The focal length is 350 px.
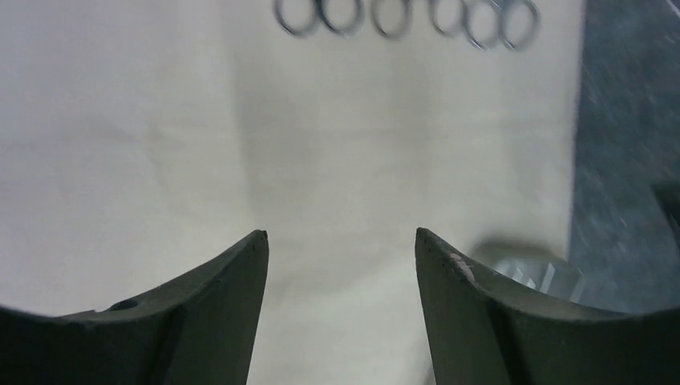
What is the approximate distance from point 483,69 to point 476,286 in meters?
0.20

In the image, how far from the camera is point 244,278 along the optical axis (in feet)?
0.36

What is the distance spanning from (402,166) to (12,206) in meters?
0.23

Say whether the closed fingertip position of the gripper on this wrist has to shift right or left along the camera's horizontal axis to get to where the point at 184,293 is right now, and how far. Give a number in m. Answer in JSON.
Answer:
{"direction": "left", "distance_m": 0.036}

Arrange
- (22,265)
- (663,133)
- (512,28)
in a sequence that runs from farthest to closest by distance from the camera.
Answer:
(663,133) → (512,28) → (22,265)

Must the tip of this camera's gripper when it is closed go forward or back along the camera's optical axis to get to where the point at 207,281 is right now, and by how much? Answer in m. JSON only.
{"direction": "back", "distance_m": 0.060}

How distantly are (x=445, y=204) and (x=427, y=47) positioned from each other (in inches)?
4.34

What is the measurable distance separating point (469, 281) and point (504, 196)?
0.661 feet

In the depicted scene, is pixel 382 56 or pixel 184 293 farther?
pixel 382 56

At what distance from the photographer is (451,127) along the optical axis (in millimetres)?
243

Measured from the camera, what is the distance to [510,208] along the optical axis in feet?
0.89

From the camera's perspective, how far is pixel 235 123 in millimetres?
208

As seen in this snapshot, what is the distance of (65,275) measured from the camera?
0.676ft

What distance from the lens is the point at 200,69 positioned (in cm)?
19.7

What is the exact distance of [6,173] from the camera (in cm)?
18.6

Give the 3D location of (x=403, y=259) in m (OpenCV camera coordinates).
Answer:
(0.044, 0.049, 0.260)

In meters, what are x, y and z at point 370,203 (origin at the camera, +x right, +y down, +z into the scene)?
(0.018, 0.007, 0.243)

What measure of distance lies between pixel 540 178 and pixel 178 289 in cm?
27.2

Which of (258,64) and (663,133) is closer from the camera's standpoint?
(258,64)

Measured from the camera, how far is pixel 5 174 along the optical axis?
0.19 m

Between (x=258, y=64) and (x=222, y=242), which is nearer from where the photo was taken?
(x=258, y=64)

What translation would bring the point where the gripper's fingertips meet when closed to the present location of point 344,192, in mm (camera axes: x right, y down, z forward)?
(1, -19, 87)

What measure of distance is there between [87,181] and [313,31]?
157mm

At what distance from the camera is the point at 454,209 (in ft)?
0.85

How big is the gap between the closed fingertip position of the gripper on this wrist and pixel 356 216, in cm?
9.3

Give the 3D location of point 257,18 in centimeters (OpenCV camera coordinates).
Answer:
(-5.1, -10.0, 19.7)

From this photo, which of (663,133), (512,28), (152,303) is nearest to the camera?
(152,303)
